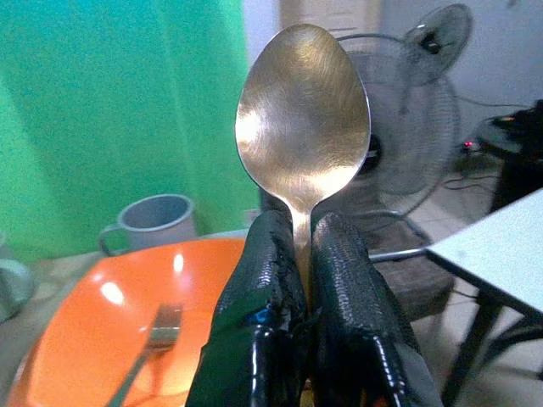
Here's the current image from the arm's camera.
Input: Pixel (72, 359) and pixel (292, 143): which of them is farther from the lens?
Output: pixel (72, 359)
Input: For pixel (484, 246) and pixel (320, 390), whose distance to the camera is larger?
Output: pixel (484, 246)
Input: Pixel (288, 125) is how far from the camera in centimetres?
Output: 11.6
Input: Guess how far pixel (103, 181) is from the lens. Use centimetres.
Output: 40.7
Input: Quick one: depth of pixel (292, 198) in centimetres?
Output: 11.2
